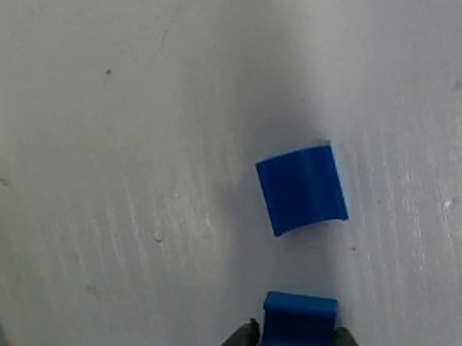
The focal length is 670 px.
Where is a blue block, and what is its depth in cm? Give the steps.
Position in the image: (300, 184)
Opposite edges: (266, 199), (337, 181)
Size in the image = sqrt((337 - 266)**2 + (199 - 181)**2) = 73 px
Physical size ~ 1.6 cm
Distance = focal length * physical size / size in the image = 670 * 1.6 / 73 = 14.7 cm
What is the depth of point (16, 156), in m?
0.146
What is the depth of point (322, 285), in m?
0.149
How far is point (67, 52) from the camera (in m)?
0.140
